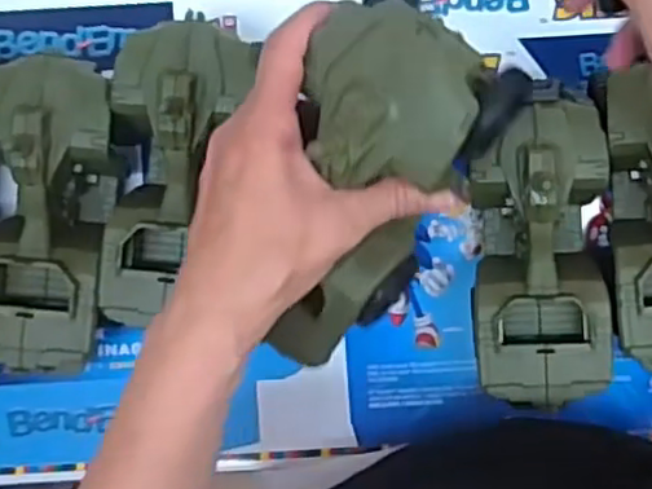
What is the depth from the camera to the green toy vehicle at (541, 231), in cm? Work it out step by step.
Edges: (535, 82), (543, 407)
True size across the view ≈ 19.8 cm
Size in pixels = √((543 - 535)² + (407 - 82)²) = 325 px
Focal length ≈ 820 px
Depth = focal length · true size / size in pixels = 820 · 19.8 / 325 = 50.0 cm
